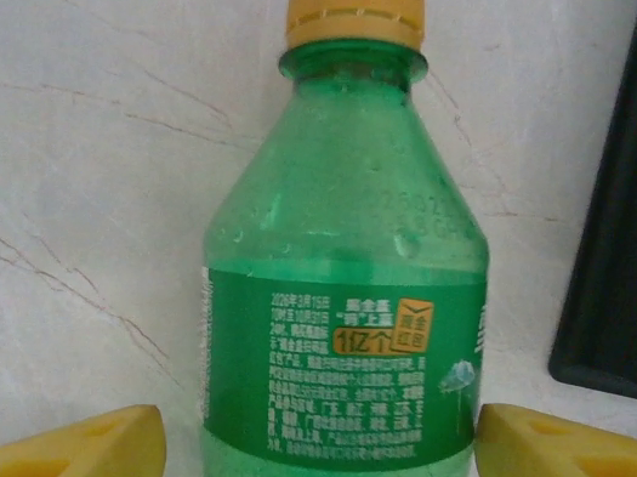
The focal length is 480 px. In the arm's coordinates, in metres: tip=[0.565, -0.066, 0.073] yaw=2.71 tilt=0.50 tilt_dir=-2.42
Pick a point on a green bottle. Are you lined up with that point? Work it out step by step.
Green bottle: at (340, 322)
Going straight down, the gripper lands at: (319, 430)
Gap right in the picture ≈ -0.001 m
Gap up in the picture ≈ 0.024 m
Picture right, in the arm's axes = (cos(yaw), sin(yaw)) = (cos(2.71), sin(2.71)) = (-0.908, 0.418)
Picture up, in the arm's axes = (-sin(yaw), cos(yaw)) = (-0.418, -0.908)
Move = gap right × picture right + gap up × picture up = -0.001 × (-0.908, 0.418) + 0.024 × (-0.418, -0.908) = (-0.009, -0.022) m
Target = tip + move = (0.565, -0.066) + (-0.009, -0.022) = (0.556, -0.088) m
Distance to move = √((-0.009)² + (-0.022)²) = 0.024 m
Lined up (within 0.02 m)? 0.024 ≥ 0.02, so no
